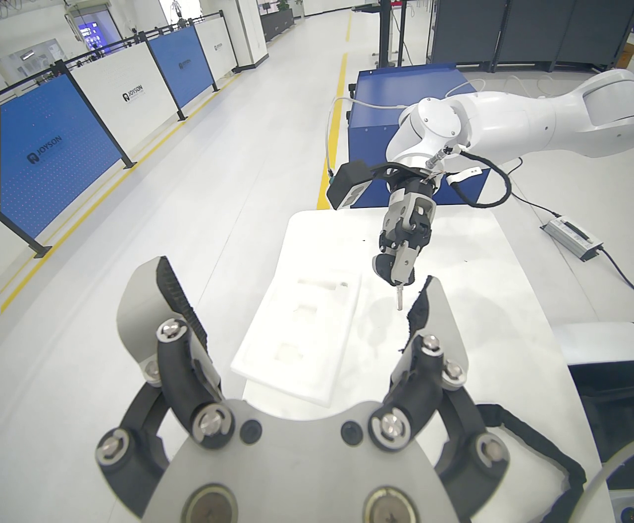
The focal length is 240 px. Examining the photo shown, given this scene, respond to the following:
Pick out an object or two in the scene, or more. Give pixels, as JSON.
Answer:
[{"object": "key", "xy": [399, 299]}]

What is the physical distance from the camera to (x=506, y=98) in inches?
12.58

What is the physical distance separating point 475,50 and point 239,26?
454.0 centimetres

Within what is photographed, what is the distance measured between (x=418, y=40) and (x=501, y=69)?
137.3cm

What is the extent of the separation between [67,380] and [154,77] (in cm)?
393.9

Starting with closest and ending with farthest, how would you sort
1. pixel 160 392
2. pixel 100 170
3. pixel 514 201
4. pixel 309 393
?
pixel 160 392
pixel 309 393
pixel 514 201
pixel 100 170

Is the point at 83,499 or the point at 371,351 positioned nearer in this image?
the point at 371,351

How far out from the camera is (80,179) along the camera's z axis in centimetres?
233.0

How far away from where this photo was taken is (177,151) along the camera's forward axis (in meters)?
2.915

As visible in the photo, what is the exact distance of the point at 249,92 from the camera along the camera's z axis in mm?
4048

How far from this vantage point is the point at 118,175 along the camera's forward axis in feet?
9.182

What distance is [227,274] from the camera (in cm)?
148.0

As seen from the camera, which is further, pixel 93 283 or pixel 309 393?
pixel 93 283

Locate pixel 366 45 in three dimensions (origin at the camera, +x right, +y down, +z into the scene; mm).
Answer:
(1326, -4633, 4731)

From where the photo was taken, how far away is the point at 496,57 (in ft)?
9.463

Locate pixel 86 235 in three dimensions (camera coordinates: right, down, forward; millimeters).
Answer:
(-1977, -275, 2064)

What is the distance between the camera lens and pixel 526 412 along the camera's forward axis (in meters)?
0.361

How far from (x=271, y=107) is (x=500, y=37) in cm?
315.7
